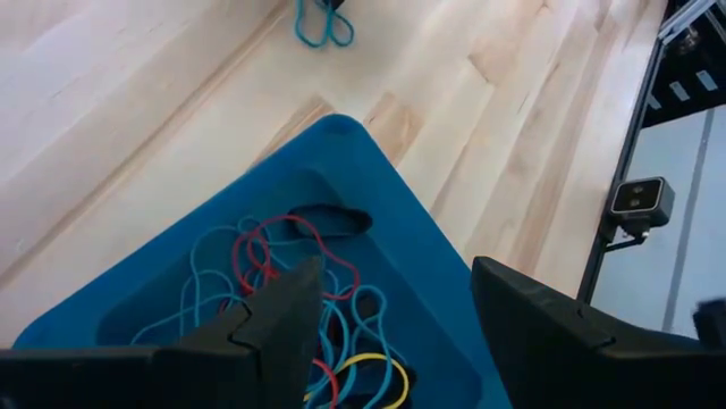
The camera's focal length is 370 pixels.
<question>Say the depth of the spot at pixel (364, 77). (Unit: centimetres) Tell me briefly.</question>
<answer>The z-distance from the camera to the spot at pixel (364, 77) is 29.5 centimetres.</answer>
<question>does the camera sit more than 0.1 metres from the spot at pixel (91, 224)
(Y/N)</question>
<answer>Y</answer>
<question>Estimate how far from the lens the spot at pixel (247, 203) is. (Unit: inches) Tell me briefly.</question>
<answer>The distance from the camera to the spot at pixel (247, 203) is 9.2 inches.</answer>
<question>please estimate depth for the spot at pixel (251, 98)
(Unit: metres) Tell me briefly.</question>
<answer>The depth of the spot at pixel (251, 98) is 0.252 metres.</answer>
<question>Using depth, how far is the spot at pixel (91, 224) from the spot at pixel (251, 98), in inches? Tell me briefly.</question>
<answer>Going straight from the spot at pixel (91, 224) to the spot at pixel (251, 98) covers 4.8 inches.</answer>
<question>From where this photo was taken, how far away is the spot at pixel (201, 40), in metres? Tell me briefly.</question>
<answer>The spot at pixel (201, 40) lies at roughly 0.243 metres from the camera.</answer>
